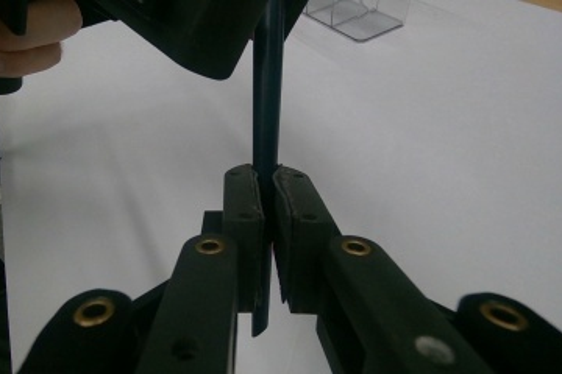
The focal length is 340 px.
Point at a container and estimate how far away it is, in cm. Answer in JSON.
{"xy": [355, 16], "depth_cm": 33.1}
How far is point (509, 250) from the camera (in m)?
0.171
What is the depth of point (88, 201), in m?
0.226
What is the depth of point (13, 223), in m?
0.220
